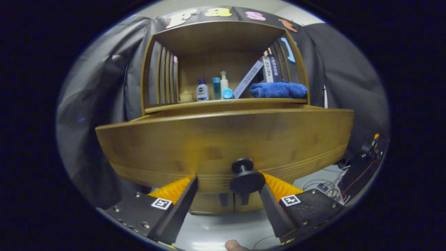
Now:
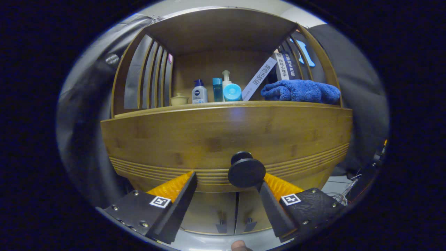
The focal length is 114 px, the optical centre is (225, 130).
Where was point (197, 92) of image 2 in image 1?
[201, 89]
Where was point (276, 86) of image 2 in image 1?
[257, 87]
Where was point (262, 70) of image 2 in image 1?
[251, 72]
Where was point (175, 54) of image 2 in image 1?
[179, 55]
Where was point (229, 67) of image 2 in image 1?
[225, 67]
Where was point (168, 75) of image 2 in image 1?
[175, 75]
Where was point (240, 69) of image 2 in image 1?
[235, 69]
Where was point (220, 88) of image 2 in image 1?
[219, 86]
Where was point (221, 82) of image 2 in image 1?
[219, 81]
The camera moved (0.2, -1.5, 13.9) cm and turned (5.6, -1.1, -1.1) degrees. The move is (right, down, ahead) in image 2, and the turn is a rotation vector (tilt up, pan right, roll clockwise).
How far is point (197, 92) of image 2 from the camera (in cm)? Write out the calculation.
Same point in image 1: (201, 89)
Lens distortion: too large to triangulate
Estimated depth ≈ 41.4 cm
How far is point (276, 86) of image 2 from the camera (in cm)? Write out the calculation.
Same point in image 1: (257, 87)
Lens distortion: too large to triangulate
Estimated depth ≈ 22.2 cm
